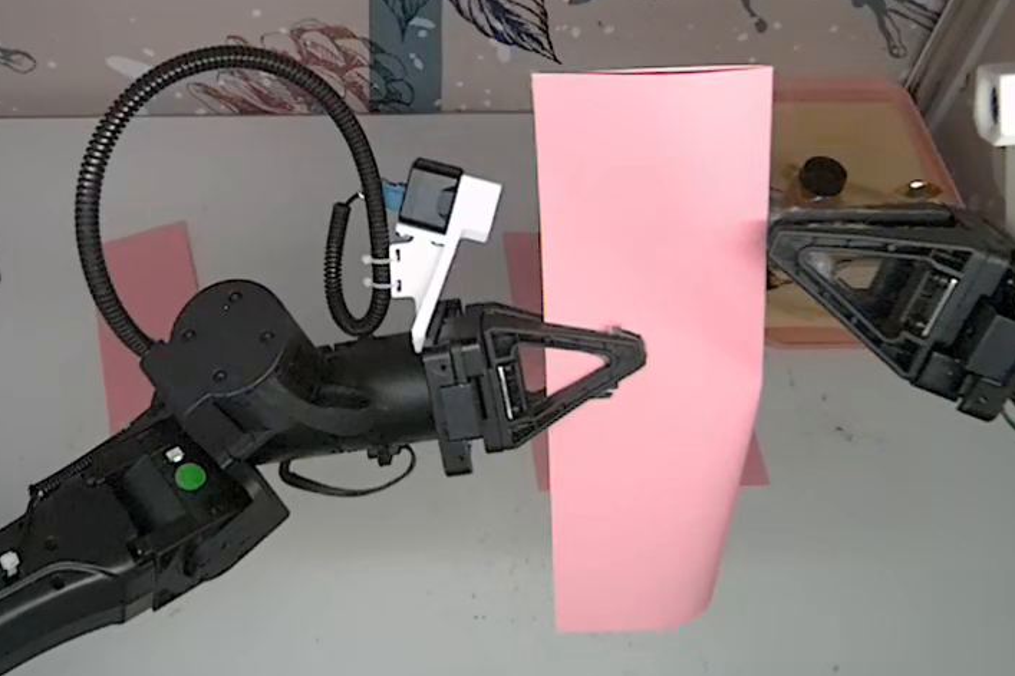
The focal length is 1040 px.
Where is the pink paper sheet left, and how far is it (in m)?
(141, 273), 1.103 m
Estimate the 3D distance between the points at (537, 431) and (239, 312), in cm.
16.1
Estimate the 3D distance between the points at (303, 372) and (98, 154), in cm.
13.8
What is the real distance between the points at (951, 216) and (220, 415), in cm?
34.3
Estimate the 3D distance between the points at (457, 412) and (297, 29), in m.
0.79
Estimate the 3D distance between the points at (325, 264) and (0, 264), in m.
0.63
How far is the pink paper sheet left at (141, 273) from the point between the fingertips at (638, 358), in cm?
69.2
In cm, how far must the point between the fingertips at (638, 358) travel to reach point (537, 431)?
6.2
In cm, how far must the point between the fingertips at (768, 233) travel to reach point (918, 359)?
8.0
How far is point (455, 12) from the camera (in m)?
1.19
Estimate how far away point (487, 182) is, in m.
0.51
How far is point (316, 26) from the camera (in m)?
1.20
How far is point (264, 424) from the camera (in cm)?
49.2
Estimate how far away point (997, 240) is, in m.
0.45
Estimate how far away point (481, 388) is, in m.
0.51
